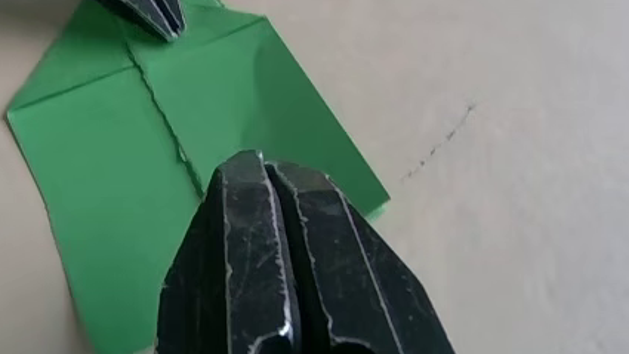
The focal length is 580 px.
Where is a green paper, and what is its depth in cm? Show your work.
Location: (125, 119)
Edge pixels: (44, 202), (291, 56)
Size in the image = √((291 - 44)² + (202 - 56)²) = 287 px
Physical size ≈ 7.6 cm
Distance = focal length · physical size / size in the image = 580 · 7.6 / 287 = 15.4 cm
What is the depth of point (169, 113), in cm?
15.3
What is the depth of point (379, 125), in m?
0.149
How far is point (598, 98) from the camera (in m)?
0.148
